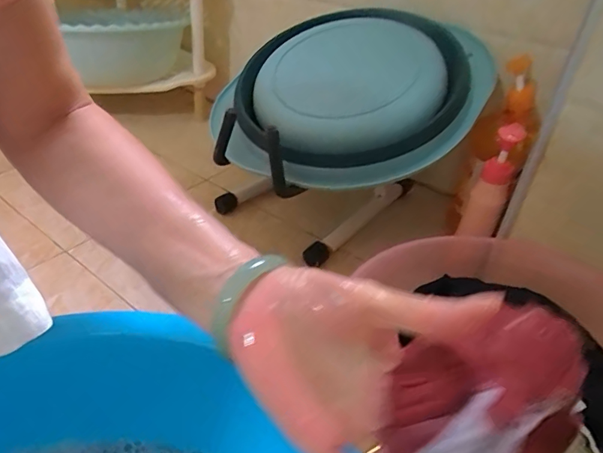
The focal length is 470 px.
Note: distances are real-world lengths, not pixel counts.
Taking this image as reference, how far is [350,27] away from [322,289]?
0.581 meters

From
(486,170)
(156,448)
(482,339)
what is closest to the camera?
(482,339)

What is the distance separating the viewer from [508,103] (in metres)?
0.769

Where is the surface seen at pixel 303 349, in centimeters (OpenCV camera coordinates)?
(0.1, 6.5, 25.1)

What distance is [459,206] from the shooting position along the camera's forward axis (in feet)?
2.597

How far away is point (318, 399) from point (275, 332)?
41mm

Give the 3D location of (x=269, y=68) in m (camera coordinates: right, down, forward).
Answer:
(-0.052, -0.248, 0.738)

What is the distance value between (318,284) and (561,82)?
2.148 feet

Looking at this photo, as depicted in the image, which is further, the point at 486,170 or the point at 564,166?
the point at 486,170

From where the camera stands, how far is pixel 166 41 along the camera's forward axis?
1008 millimetres

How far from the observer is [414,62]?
0.689 meters

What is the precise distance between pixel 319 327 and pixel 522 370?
97 millimetres

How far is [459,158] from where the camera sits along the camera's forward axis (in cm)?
77.6

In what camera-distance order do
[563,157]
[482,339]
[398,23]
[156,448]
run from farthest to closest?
[398,23] → [563,157] → [156,448] → [482,339]

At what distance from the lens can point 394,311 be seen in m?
0.241

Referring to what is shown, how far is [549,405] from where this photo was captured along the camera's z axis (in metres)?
0.236

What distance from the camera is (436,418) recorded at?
0.714 ft

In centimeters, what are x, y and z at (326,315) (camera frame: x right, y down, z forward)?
(1.2, 4.6, 24.9)

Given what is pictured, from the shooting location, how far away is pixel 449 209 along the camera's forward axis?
31.86 inches

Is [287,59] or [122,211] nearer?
[122,211]

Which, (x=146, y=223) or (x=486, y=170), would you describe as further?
(x=486, y=170)

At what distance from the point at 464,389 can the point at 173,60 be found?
98.7cm

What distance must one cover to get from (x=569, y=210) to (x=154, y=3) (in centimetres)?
105.6
